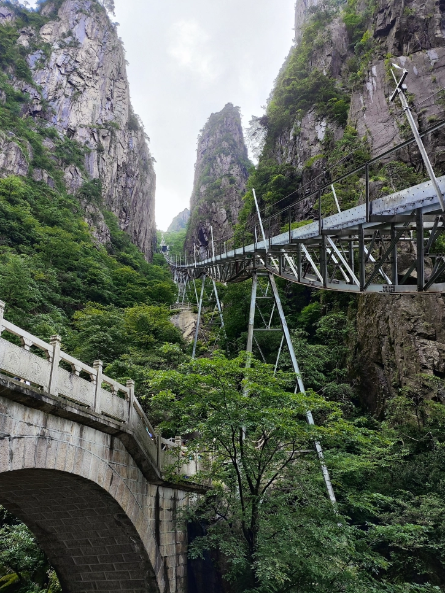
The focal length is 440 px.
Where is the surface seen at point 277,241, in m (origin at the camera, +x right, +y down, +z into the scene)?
(2.10, -2.11, 16.80)

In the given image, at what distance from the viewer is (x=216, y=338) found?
25.0 meters

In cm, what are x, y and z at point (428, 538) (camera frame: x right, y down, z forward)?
(495, 583, 1062)

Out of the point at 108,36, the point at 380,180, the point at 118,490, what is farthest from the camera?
the point at 108,36

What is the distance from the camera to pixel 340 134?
31.2 meters

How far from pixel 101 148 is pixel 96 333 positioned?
5252 centimetres

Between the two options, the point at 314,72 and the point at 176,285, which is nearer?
the point at 314,72

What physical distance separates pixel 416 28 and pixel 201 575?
107ft

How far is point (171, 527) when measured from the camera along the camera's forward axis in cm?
1242

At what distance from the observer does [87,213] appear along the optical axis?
176 feet

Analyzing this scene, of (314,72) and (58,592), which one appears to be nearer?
(58,592)

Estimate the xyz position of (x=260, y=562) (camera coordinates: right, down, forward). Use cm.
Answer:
(71, 497, 823)

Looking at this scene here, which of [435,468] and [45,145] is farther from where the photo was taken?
[45,145]

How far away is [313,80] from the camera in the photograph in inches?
1409

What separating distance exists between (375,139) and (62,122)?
50337 millimetres

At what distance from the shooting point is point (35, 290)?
25467 millimetres

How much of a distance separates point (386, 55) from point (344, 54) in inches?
413

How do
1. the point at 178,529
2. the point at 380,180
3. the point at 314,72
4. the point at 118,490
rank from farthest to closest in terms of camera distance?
the point at 314,72 → the point at 380,180 → the point at 178,529 → the point at 118,490

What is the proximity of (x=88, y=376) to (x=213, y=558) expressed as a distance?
6844mm

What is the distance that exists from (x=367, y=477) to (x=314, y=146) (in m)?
25.0

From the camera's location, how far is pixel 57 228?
37423mm

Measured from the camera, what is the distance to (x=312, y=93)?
119 feet

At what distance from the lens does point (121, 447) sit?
33.9ft
